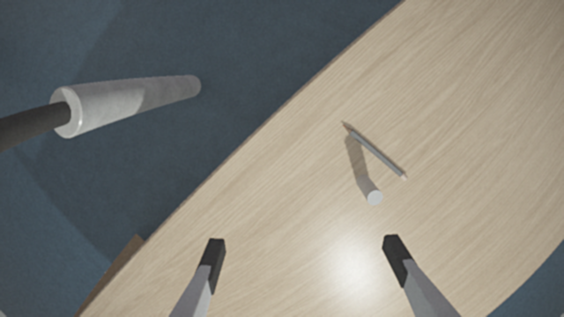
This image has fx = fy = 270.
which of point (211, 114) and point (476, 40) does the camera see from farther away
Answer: Point (211, 114) is further.
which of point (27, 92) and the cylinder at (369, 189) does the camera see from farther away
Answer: Point (27, 92) is further.
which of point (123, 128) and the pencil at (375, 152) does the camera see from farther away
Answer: Point (123, 128) is further.
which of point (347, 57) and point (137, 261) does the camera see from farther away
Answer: Point (137, 261) is further.
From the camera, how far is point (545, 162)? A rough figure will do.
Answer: 40 centimetres or so.
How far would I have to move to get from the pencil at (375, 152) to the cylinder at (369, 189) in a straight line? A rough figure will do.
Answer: 6 centimetres or so.
